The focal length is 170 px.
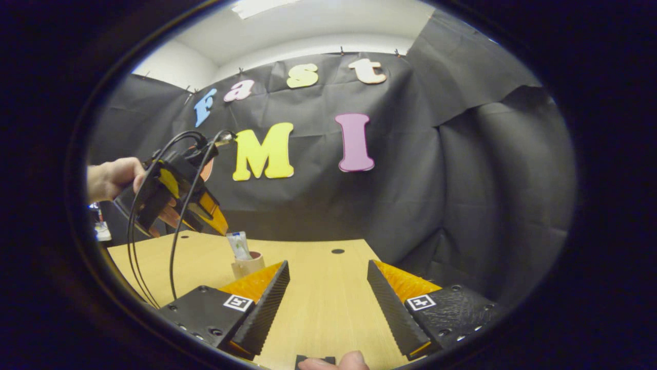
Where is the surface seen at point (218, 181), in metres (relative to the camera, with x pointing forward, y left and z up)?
(0.823, 0.669, 0.056)

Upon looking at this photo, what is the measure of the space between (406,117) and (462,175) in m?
0.43

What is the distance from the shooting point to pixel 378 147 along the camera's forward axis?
723mm

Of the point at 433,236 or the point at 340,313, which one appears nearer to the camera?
the point at 340,313

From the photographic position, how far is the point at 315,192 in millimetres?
763

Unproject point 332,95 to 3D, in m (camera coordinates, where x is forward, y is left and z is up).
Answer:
(0.788, -0.016, 0.599)

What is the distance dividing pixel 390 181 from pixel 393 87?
24.22 inches

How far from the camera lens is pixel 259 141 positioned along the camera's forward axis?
81.8 cm

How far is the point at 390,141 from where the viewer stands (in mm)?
722

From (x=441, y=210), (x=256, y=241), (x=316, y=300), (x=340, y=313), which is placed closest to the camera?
(x=340, y=313)

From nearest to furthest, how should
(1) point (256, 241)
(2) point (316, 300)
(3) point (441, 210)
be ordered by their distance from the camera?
(2) point (316, 300) < (3) point (441, 210) < (1) point (256, 241)

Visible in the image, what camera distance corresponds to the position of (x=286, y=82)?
832mm

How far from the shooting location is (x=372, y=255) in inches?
22.75

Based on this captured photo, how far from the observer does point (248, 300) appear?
0.07 m

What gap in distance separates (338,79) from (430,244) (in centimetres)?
116.7

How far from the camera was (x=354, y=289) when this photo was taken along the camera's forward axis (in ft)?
1.18

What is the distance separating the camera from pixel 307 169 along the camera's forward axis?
767 mm

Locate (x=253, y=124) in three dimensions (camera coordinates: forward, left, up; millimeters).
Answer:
(830, 451, 438)

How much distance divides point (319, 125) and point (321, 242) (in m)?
0.66

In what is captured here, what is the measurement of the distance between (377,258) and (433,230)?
1.165 feet

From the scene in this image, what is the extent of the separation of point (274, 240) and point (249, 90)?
1.12 metres

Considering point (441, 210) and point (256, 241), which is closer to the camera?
point (441, 210)

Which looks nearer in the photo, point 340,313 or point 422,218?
point 340,313
